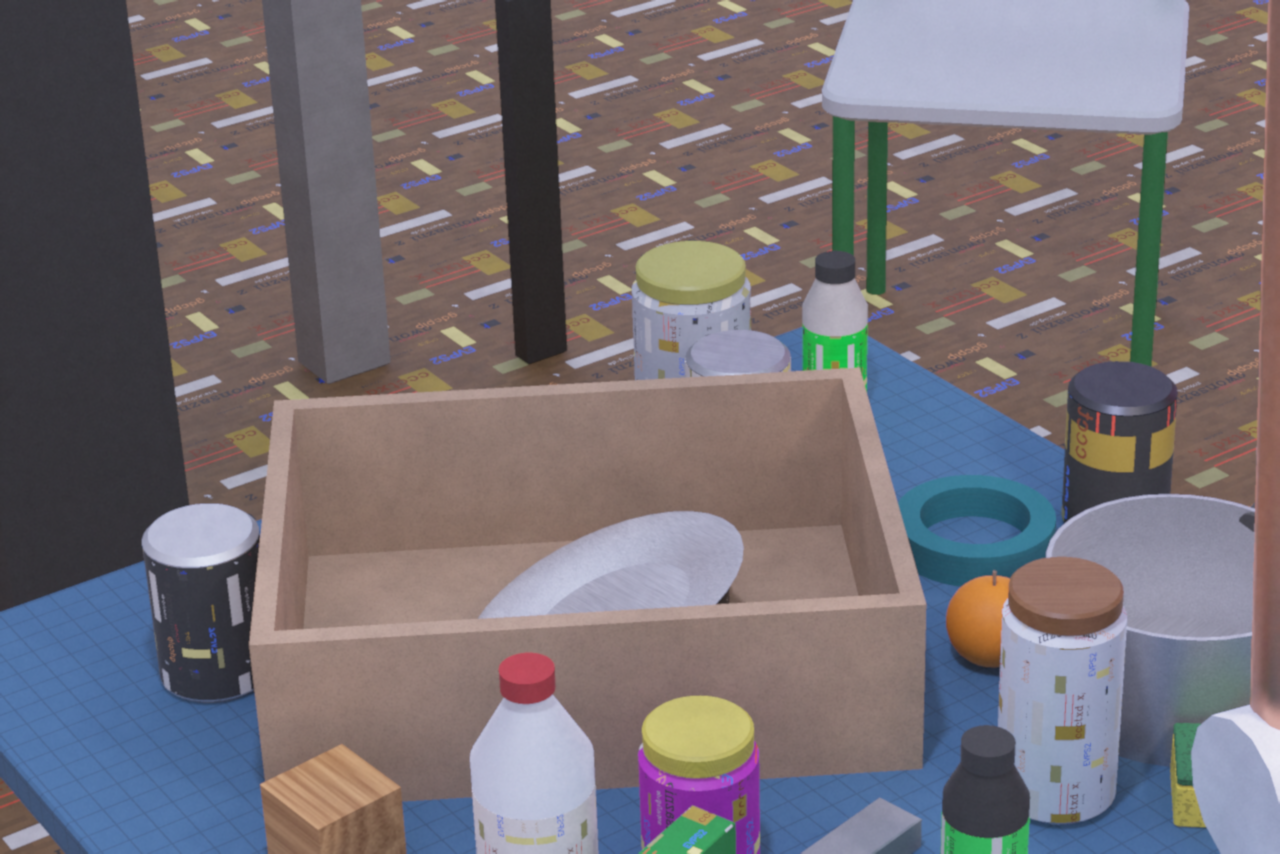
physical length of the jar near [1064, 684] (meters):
0.16
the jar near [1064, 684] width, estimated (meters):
0.07
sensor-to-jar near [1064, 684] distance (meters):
1.62
